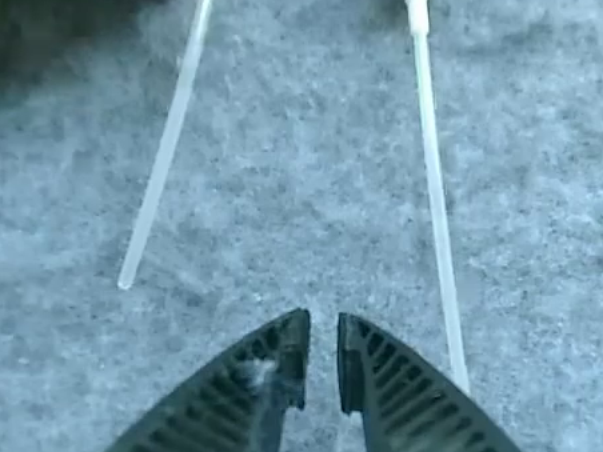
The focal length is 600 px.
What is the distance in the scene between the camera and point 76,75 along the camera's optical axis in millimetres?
141

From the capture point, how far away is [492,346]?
133mm

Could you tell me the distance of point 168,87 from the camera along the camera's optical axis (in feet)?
0.460

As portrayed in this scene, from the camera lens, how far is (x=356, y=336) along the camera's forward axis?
114 mm

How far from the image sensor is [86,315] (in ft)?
0.444

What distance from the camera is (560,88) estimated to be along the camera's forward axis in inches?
5.46

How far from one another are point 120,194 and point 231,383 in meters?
0.056

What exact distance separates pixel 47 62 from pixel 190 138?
0.118ft

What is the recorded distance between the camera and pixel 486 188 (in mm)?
137

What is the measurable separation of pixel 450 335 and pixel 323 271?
32mm

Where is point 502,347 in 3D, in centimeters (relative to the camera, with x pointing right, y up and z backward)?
(4.5, -2.8, -13.3)

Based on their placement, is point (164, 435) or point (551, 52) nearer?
point (164, 435)

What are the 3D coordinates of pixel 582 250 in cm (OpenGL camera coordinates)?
(6.5, -0.6, -13.5)

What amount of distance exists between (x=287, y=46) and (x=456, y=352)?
8.1cm

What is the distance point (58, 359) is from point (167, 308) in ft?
0.080

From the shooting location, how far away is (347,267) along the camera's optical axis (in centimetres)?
13.5

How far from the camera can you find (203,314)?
13.5 cm

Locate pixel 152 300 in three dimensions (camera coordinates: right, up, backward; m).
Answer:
(-0.032, -0.016, -0.135)

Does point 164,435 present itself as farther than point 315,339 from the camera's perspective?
No

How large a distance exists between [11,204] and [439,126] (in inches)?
3.81

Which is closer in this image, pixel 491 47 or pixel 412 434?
pixel 412 434
